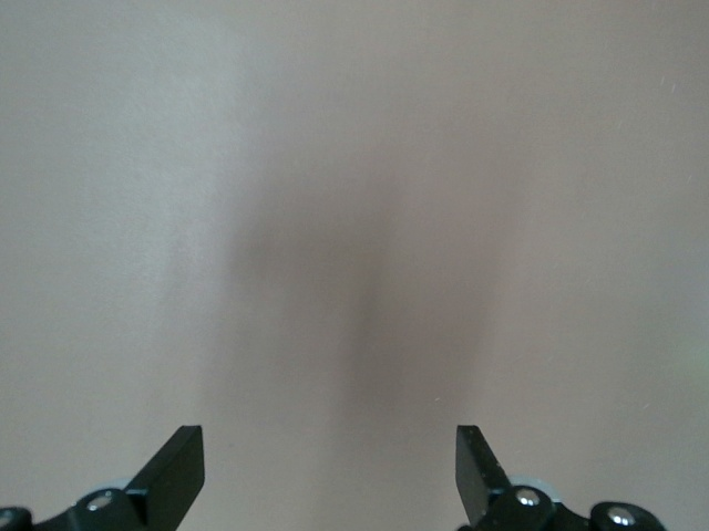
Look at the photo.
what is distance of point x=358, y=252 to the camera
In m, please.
0.356 metres
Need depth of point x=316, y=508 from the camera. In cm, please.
38.5 centimetres
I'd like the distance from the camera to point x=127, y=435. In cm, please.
32.9 centimetres
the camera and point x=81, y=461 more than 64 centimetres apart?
No
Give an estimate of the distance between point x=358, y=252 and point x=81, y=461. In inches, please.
10.5 inches
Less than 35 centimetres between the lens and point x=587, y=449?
No
